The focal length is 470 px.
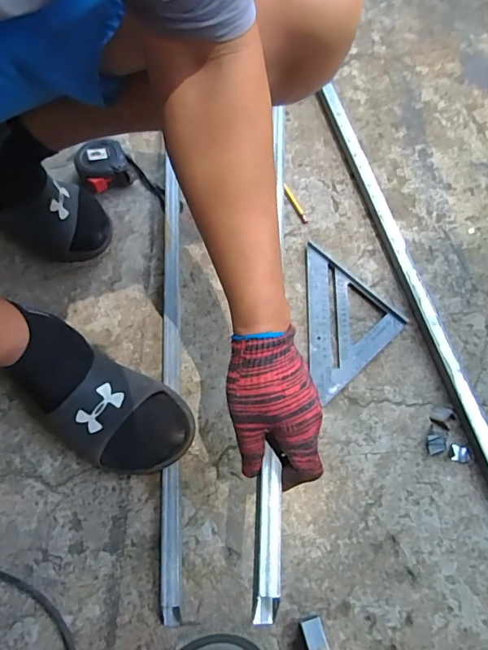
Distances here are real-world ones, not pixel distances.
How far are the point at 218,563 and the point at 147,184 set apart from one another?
1.781 feet

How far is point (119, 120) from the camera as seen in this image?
0.52 m

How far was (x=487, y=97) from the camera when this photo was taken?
0.80 metres

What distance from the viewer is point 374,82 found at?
82.8 centimetres

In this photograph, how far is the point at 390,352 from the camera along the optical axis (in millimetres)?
616

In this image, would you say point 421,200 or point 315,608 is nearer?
point 315,608

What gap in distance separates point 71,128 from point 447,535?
61.4cm

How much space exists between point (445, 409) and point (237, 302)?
1.045 ft

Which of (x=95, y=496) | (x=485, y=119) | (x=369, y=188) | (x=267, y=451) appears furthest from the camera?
(x=485, y=119)

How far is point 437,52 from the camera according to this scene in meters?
0.85

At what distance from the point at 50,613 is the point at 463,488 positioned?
18.47 inches

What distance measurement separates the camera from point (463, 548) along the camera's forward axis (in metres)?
0.51

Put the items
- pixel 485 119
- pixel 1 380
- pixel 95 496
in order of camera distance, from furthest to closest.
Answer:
1. pixel 485 119
2. pixel 1 380
3. pixel 95 496

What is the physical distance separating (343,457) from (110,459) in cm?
27.0

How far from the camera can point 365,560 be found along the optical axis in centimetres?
51.2

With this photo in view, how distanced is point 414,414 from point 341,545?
17.7 centimetres

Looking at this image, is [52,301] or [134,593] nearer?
[134,593]

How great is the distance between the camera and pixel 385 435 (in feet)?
1.86

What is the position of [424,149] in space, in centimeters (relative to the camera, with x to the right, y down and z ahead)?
(29.1, -28.3, 76.2)

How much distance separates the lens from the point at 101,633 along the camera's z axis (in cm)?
49.0

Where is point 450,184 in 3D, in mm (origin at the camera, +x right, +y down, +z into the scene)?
(319, -216, 731)

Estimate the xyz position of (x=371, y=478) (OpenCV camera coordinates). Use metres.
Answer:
(0.147, 0.178, 0.549)

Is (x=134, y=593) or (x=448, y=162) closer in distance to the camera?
(x=134, y=593)
